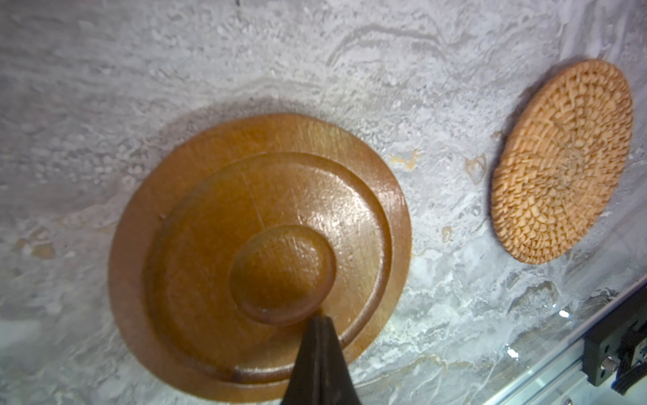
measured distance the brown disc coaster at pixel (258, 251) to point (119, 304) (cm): 4.3
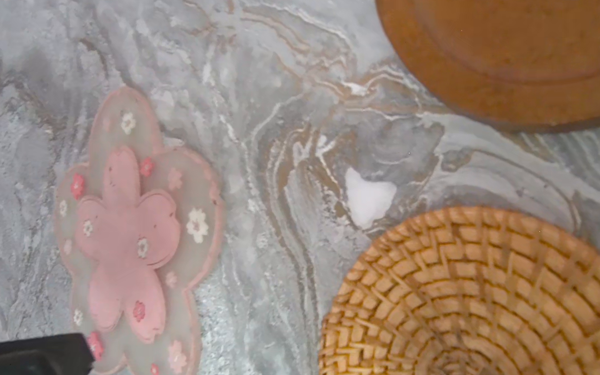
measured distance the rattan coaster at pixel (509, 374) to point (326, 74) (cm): 11.4
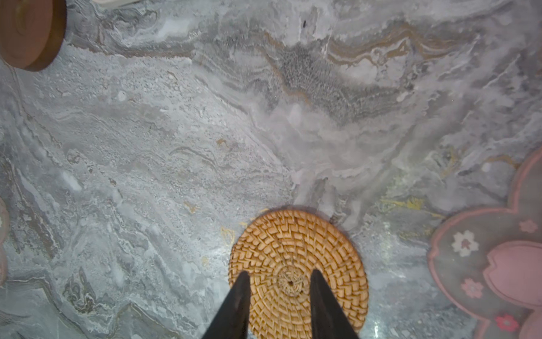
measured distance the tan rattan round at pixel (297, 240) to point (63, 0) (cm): 33.2
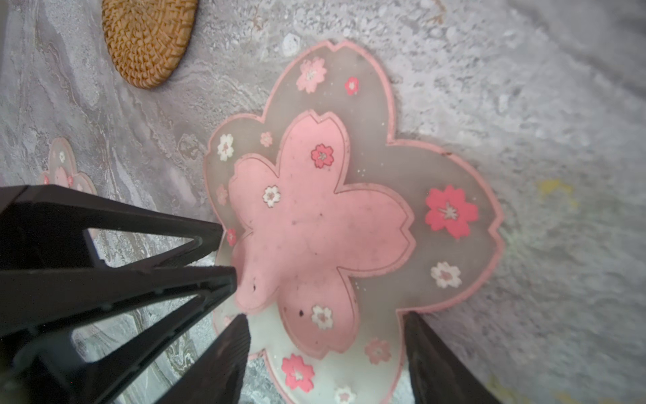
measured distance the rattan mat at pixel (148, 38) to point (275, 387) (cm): 22.7
